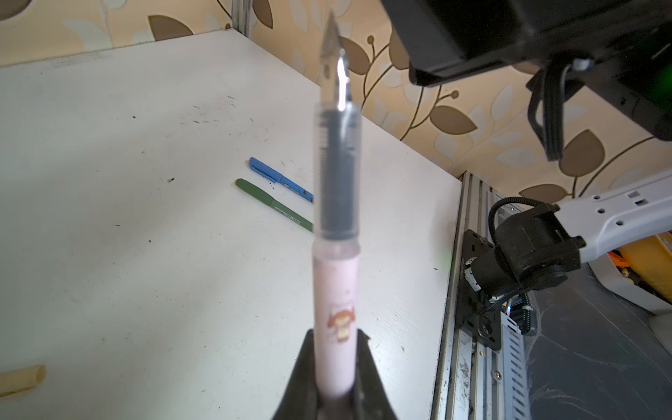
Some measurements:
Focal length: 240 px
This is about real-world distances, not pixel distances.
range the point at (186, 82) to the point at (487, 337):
641 mm.
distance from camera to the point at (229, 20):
635 mm.
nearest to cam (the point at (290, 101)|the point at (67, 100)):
The point at (67, 100).
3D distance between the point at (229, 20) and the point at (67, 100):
461 mm.
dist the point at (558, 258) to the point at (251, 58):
677 mm.
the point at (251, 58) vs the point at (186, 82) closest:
The point at (186, 82).
